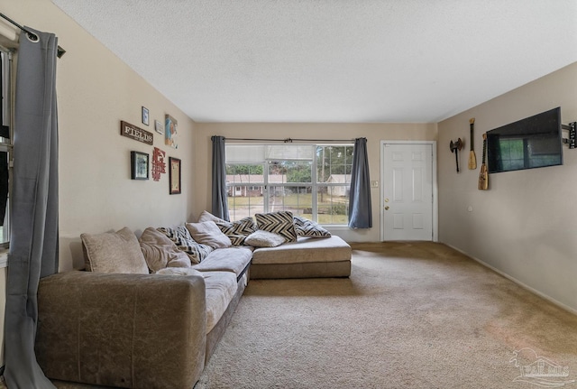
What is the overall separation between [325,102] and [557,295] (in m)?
3.27

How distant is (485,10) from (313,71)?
4.56ft

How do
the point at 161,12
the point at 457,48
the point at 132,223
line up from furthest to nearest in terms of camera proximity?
1. the point at 132,223
2. the point at 457,48
3. the point at 161,12

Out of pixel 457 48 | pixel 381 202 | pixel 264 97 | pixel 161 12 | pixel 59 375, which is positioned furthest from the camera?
pixel 381 202

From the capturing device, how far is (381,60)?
7.88ft

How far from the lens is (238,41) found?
2086 mm

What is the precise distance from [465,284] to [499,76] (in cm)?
231

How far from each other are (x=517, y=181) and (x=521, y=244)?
723 mm

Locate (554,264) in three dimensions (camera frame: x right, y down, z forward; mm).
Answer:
(2657, 704, 2588)

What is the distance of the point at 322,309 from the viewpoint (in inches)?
95.5

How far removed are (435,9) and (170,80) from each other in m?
2.55

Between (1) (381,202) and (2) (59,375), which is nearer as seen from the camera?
(2) (59,375)

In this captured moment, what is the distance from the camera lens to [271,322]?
2.19 metres

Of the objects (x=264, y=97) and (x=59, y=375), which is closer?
(x=59, y=375)

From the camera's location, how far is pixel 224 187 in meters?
4.57

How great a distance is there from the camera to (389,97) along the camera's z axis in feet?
11.1

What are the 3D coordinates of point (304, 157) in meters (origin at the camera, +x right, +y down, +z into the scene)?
(0.30, -0.70, 4.88)

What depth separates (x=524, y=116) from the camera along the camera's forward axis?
2.95 m

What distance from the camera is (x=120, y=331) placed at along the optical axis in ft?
4.62

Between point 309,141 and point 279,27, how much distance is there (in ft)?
9.57

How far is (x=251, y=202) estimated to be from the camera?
4.89 meters

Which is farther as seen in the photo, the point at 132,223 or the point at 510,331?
the point at 132,223

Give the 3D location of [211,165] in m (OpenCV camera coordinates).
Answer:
(-1.40, -0.52, 4.69)
